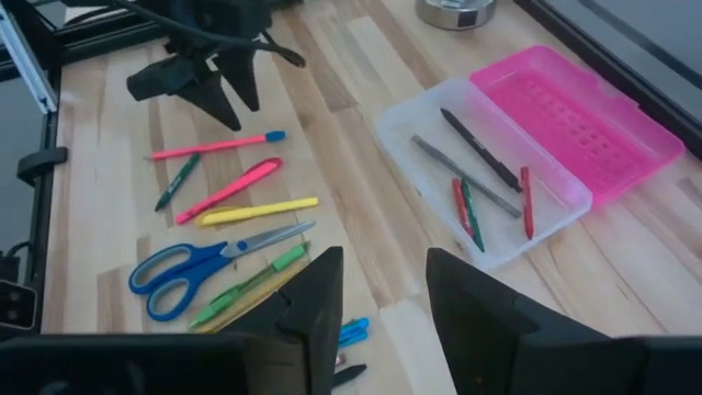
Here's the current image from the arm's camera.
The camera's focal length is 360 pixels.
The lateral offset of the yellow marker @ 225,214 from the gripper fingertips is fifteen centimetres to the left.
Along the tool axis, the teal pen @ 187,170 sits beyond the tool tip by thirty-three centimetres.
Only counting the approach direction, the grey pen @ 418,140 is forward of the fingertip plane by thirty-four centimetres.
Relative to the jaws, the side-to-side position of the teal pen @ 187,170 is twenty-one centimetres to the left.
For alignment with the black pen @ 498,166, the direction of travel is right.
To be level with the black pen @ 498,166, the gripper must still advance twenty-nine centimetres.
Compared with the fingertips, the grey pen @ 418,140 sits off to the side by seven centimetres to the right.
